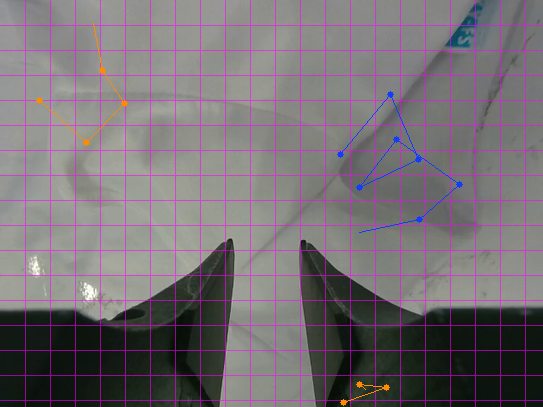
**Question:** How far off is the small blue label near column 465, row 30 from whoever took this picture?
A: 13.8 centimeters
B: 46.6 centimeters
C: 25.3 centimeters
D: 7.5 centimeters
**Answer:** A

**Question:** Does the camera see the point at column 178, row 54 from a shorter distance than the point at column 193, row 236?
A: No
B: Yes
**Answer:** B

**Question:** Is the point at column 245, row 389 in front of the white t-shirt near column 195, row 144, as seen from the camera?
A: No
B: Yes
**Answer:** A

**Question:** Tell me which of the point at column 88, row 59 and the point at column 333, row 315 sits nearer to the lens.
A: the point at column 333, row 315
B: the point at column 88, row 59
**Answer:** A

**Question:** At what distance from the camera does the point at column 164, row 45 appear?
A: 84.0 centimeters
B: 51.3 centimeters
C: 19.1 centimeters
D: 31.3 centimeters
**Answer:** C

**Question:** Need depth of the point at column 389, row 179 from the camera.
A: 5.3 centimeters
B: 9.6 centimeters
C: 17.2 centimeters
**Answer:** C

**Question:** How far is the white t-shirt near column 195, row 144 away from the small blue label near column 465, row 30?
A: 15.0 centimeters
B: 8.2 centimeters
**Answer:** A

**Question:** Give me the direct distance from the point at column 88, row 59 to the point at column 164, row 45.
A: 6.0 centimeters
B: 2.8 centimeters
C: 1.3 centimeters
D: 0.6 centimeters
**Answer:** A

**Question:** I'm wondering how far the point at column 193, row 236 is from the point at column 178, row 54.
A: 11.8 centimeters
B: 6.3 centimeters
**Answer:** A

